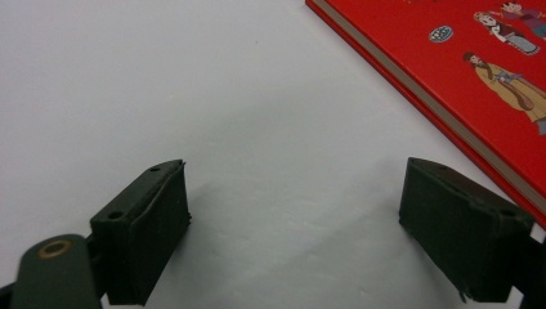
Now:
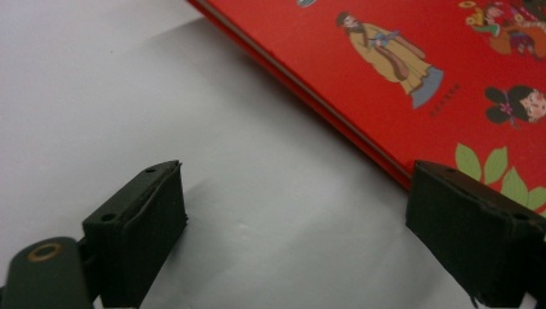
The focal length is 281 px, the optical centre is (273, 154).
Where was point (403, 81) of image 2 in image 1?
moved
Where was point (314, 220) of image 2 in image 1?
hidden
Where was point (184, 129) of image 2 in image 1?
[332, 119]
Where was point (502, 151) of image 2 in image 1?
out of view
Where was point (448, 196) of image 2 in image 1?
on the gripper
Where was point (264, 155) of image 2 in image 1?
[414, 150]
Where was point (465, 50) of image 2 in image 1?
out of view
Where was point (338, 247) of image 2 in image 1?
hidden
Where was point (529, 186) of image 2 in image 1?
out of view
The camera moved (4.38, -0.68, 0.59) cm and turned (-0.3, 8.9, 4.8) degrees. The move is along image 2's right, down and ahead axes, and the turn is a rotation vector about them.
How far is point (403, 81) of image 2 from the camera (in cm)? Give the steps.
Same point in image 1: it moved, so can't triangulate
Depth by eye ~ 10.0 cm
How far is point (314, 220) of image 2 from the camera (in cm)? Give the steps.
Same point in image 1: hidden, so can't triangulate
Depth by eye ~ 10.6 cm
